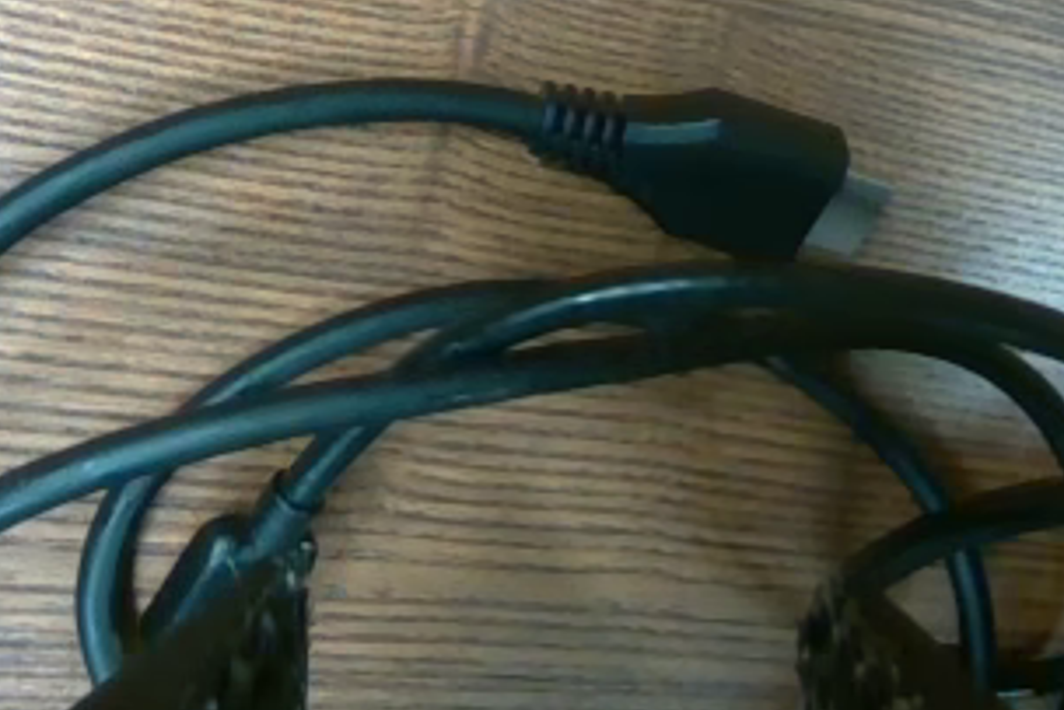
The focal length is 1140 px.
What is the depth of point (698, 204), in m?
0.160
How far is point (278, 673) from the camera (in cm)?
8.6
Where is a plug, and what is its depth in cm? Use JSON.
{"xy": [729, 166], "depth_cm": 15.6}
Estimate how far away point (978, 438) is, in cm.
19.0
